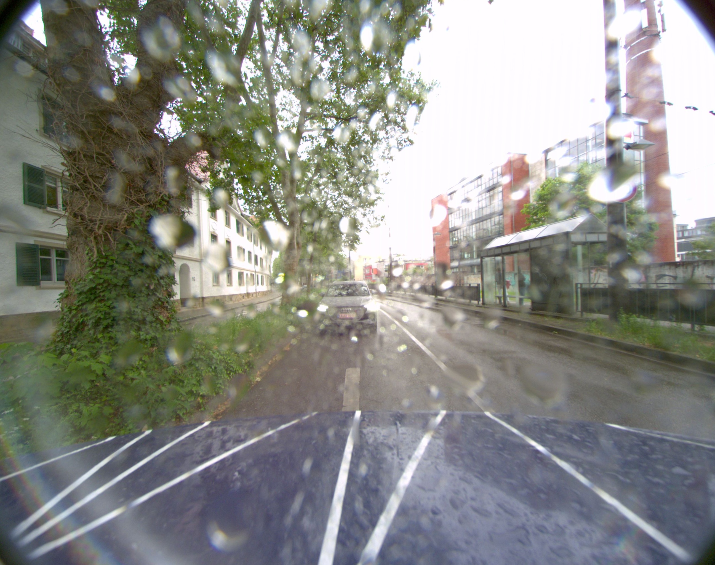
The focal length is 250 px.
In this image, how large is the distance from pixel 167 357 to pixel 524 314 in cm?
1038

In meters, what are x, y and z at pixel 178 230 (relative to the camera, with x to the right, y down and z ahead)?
(-2.74, -0.83, 3.80)

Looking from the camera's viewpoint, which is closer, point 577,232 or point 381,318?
point 577,232

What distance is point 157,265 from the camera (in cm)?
339

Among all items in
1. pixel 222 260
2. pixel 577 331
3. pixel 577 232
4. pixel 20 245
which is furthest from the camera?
pixel 222 260

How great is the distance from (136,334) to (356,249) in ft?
61.5

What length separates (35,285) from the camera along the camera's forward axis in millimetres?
9239

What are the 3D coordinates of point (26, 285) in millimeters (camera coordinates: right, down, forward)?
(-11941, 14, 9014)

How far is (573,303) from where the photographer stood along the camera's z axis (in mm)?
7577

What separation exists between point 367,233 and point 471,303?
9.47 meters

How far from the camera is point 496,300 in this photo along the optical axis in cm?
1152

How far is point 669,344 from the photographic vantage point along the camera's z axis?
14.7 ft

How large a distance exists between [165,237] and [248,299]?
30.0 metres

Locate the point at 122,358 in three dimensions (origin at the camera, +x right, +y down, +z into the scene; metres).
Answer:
(-2.64, 0.82, 2.80)

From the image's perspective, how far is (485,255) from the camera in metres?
11.3

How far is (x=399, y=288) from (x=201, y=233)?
18277 millimetres

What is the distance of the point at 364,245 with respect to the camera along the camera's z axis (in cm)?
2269

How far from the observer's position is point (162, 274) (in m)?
3.39

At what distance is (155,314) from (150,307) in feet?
0.41

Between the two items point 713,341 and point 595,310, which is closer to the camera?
point 713,341

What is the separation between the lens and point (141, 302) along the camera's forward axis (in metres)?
3.06

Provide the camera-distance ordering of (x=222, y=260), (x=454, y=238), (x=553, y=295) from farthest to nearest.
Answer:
(x=454, y=238), (x=222, y=260), (x=553, y=295)

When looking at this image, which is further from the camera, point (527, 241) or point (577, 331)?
point (527, 241)
